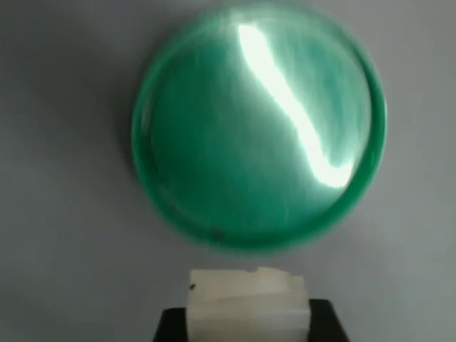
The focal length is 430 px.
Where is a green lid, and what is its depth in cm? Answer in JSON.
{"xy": [257, 128], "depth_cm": 15.5}
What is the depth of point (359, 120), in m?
0.16
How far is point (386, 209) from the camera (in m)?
0.18
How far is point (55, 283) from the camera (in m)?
0.17
